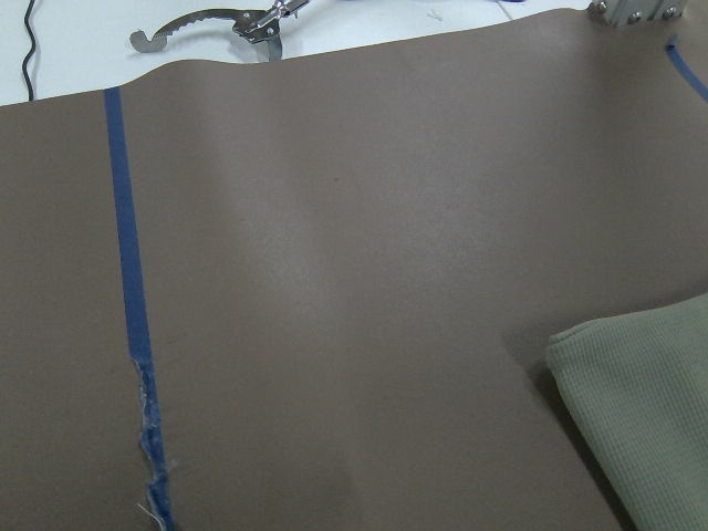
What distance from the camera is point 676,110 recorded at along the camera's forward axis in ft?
1.161

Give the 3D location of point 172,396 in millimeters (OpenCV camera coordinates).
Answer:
(-84, 59, 237)

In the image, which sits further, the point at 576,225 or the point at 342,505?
the point at 576,225

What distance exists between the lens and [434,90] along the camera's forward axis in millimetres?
353

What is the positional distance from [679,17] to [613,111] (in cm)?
13.9

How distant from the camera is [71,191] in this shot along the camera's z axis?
0.967ft

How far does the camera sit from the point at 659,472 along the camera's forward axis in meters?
0.226

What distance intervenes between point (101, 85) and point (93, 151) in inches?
8.92

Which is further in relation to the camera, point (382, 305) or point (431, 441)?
point (382, 305)

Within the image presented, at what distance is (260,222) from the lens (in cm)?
28.9

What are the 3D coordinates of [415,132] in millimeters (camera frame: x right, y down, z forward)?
(39, -88, 332)

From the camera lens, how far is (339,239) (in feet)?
0.937

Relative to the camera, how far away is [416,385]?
0.244 metres

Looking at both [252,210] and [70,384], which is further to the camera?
[252,210]

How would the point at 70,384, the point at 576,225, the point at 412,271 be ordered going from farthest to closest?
1. the point at 576,225
2. the point at 412,271
3. the point at 70,384

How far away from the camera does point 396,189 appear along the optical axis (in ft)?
1.005

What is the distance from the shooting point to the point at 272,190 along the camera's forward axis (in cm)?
30.2

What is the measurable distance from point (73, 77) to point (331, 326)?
413mm

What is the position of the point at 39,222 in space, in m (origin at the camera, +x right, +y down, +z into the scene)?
(-0.174, -0.025, 0.283)

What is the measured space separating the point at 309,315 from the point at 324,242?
0.149 feet

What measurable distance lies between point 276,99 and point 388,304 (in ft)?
0.548

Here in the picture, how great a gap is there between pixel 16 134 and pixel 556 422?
0.348 m

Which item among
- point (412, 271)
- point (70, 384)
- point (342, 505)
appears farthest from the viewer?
point (412, 271)
